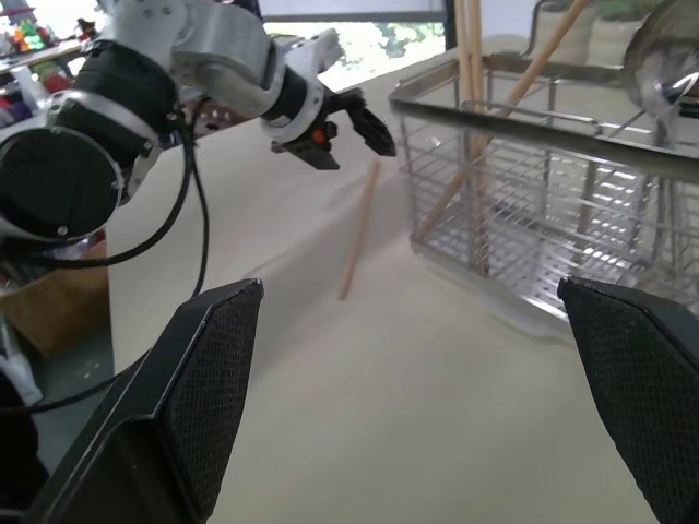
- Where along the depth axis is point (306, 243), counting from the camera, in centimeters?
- 41 cm
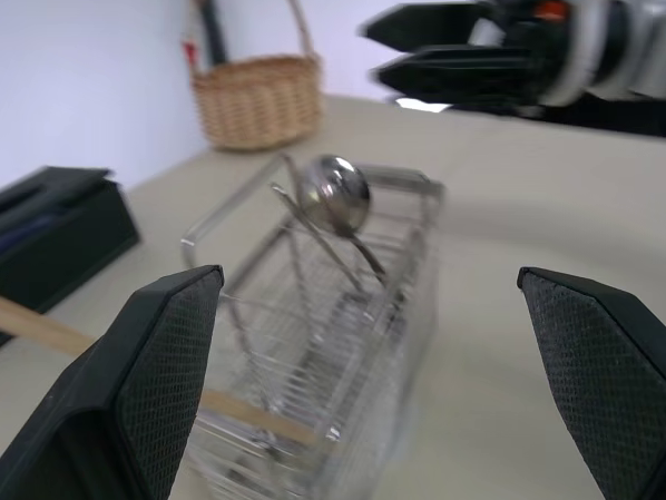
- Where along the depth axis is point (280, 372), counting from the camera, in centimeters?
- 32 cm
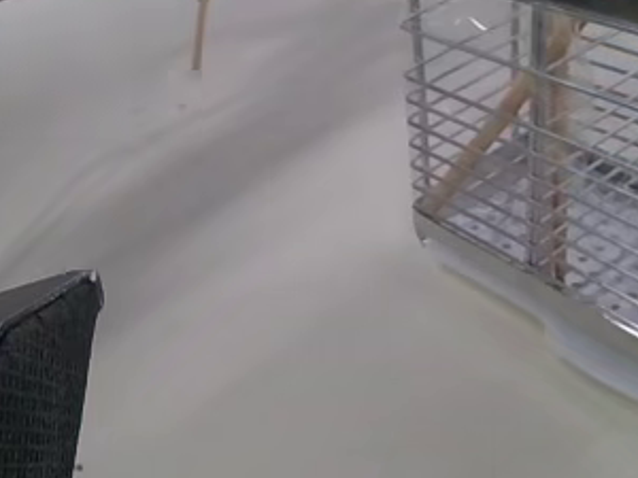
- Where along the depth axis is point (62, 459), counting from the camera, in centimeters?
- 9 cm
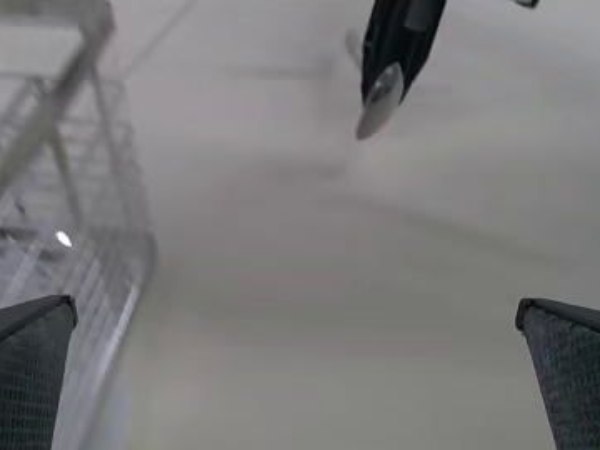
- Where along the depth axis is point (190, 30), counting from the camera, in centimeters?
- 49 cm
